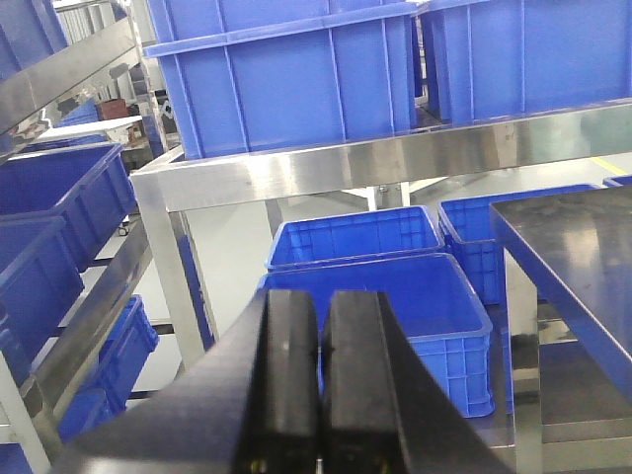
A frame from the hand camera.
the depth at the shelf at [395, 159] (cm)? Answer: Maybe 60.4 cm.
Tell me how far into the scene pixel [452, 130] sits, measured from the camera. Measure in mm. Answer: 587 mm from the camera.
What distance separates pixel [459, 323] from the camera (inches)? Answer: That's 39.4 in.
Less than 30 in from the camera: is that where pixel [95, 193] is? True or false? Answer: False.
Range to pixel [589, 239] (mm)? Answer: Its depth is about 488 mm.
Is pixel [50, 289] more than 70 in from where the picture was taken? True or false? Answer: False.
